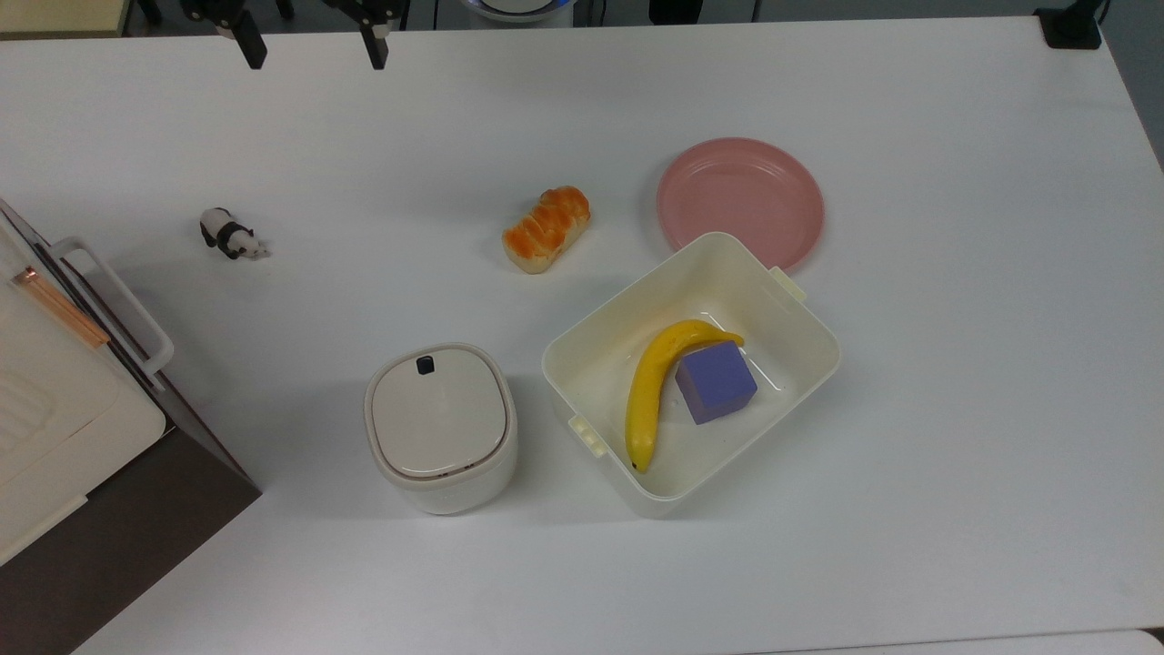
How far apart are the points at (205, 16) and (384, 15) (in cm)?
12.9
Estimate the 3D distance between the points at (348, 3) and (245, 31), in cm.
9.1
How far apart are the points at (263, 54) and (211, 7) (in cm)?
5.1
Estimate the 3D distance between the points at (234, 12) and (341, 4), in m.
0.079
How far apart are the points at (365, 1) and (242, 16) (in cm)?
9.3
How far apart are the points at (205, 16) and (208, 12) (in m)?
0.005
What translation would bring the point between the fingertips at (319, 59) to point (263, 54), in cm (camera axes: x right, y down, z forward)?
-4.2, -0.5, 0.2
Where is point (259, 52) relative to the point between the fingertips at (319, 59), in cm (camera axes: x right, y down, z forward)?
-4.3, -0.5, -0.2
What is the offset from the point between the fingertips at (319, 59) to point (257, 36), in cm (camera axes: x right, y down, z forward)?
-4.3, -1.4, -0.7
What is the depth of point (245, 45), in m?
0.574
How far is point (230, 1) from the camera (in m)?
0.535
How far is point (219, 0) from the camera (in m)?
0.556
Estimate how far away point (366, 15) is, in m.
0.542
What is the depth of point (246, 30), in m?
0.572
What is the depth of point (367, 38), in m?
0.560
